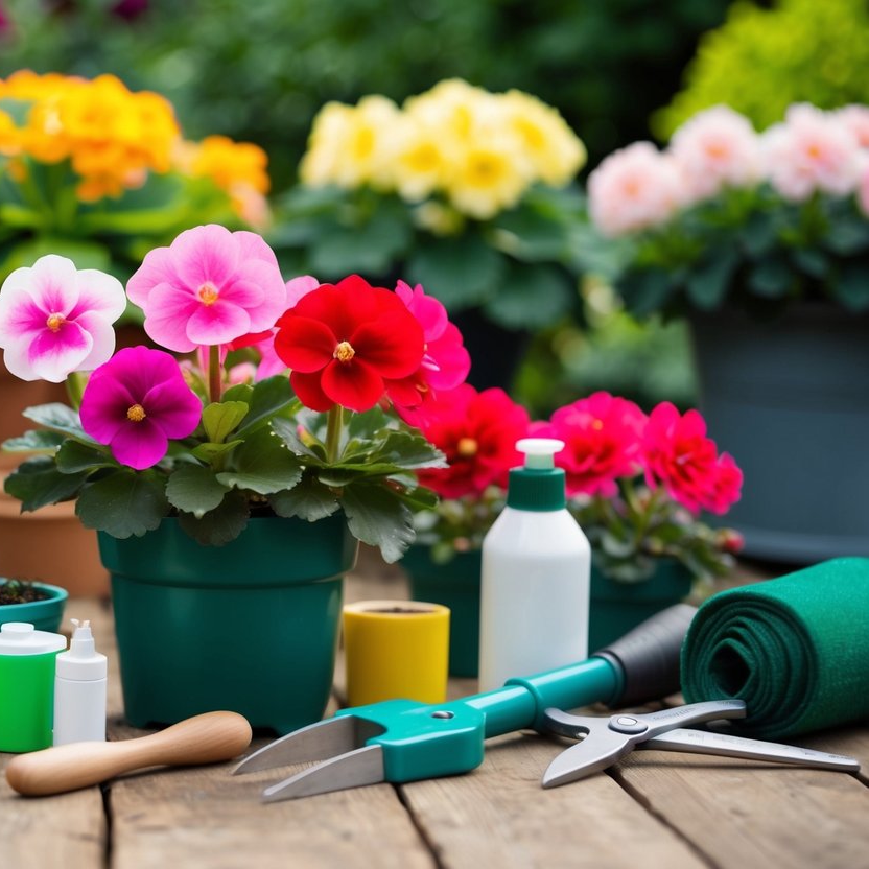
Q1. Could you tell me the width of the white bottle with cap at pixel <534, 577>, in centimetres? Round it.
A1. Roughly 6 centimetres.

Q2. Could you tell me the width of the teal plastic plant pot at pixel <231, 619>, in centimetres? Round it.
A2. Roughly 12 centimetres.

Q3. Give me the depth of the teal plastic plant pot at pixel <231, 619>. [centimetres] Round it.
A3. Roughly 112 centimetres.

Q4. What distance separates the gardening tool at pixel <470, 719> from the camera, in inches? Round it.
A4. Roughly 42 inches.

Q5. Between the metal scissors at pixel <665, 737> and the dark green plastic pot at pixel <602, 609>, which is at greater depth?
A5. The dark green plastic pot.

